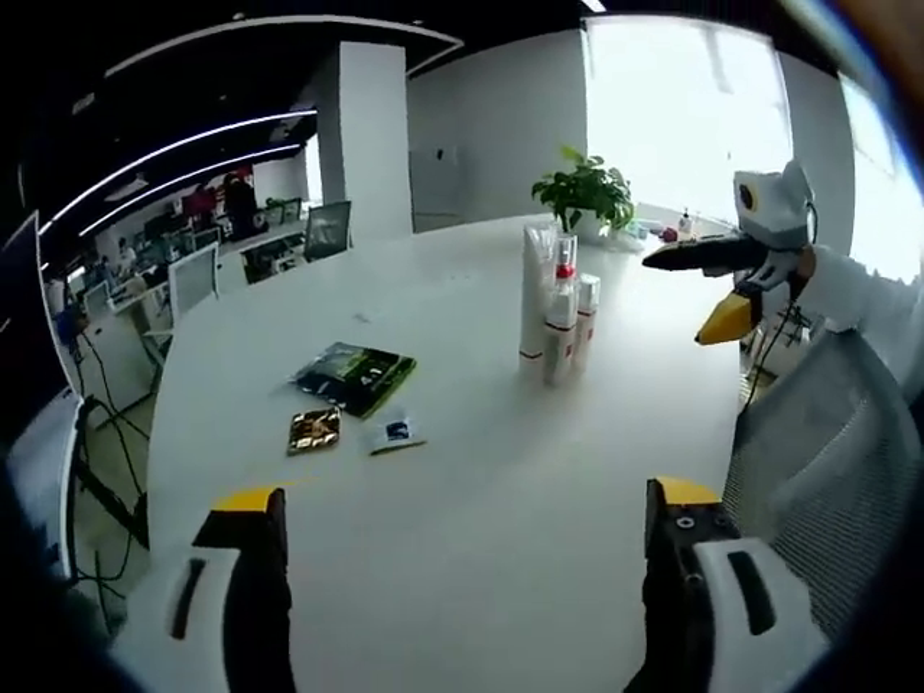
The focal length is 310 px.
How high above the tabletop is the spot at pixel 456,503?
Approx. 0.000 m.

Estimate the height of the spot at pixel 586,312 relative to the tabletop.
Approx. 0.083 m.

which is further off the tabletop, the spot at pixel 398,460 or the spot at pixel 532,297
The spot at pixel 532,297.

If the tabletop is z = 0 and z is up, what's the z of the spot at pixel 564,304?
Approx. 0.106 m.

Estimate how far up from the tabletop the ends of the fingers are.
Approx. 0.126 m.

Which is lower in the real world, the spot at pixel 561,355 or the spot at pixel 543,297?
The spot at pixel 561,355.

